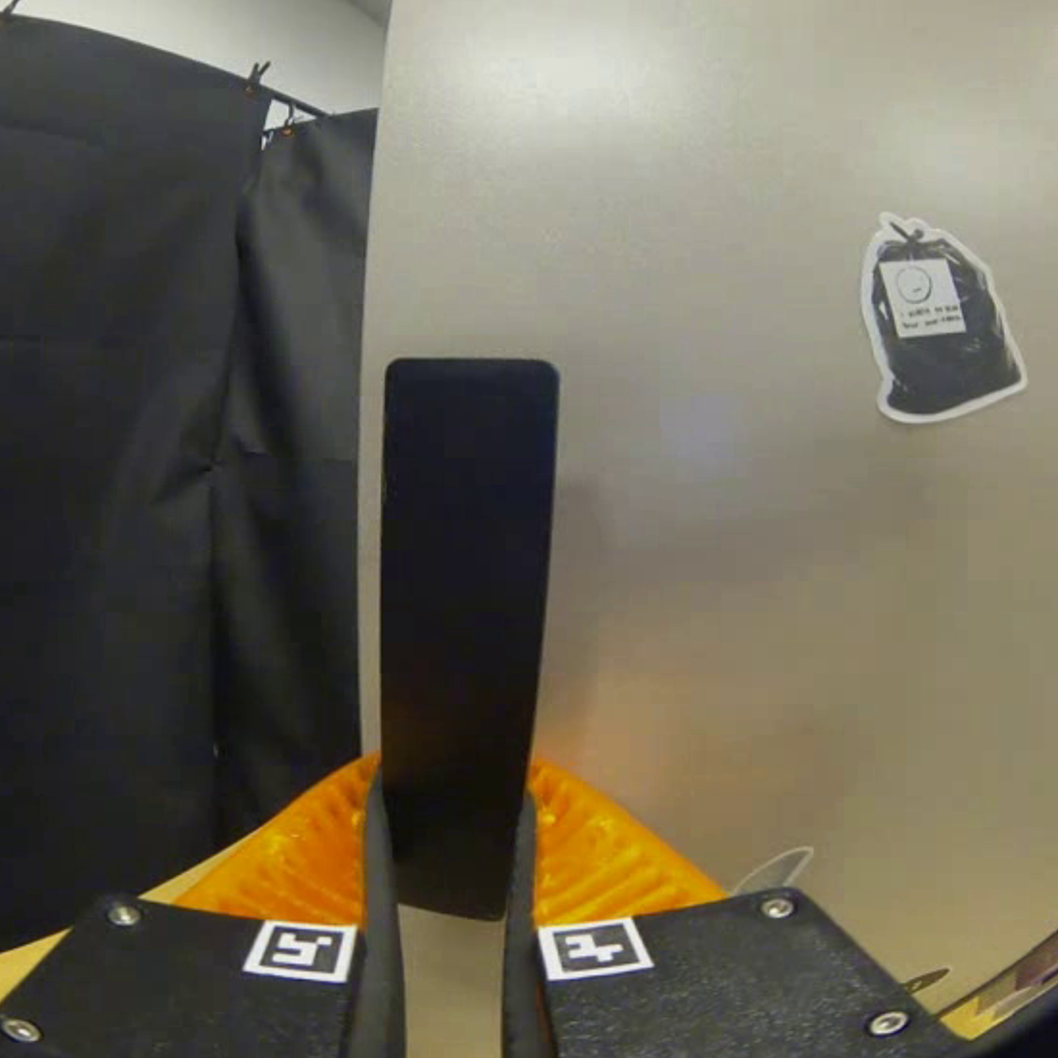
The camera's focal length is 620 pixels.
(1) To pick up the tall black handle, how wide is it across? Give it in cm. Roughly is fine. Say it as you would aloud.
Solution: Three centimetres
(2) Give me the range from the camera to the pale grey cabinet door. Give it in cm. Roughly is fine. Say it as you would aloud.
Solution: Thirteen centimetres
